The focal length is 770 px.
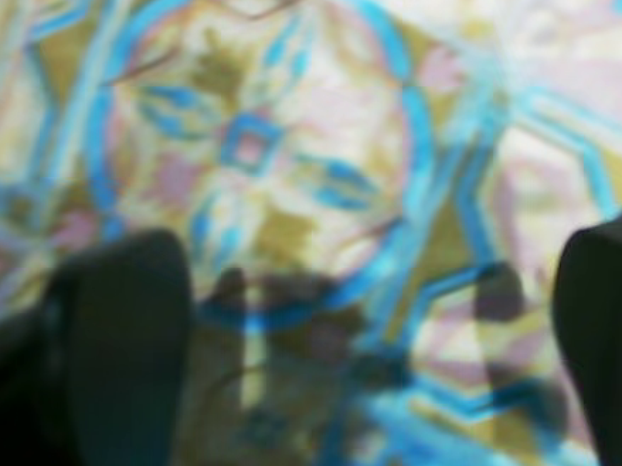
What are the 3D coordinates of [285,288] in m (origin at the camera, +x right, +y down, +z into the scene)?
(-0.006, 0.014, 0.198)

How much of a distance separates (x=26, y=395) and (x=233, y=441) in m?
0.127

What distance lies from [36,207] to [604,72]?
0.477 feet

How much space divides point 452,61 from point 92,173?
94 millimetres

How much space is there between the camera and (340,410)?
0.643ft

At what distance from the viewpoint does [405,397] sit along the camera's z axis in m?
0.192

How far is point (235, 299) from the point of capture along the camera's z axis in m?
0.200

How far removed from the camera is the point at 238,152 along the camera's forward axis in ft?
0.652

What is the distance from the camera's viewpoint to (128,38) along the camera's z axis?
20.4 centimetres

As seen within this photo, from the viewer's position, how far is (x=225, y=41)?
0.198 m

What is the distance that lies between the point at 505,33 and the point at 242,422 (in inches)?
4.61

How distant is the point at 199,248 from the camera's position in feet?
0.661

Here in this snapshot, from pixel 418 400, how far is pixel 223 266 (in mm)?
60

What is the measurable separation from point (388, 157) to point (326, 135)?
0.016m

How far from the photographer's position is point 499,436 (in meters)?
0.188

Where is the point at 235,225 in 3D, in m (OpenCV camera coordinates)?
(-0.018, -0.001, 0.199)

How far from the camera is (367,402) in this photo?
0.194m

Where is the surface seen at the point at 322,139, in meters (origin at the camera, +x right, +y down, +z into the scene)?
(0.004, -0.022, 0.194)
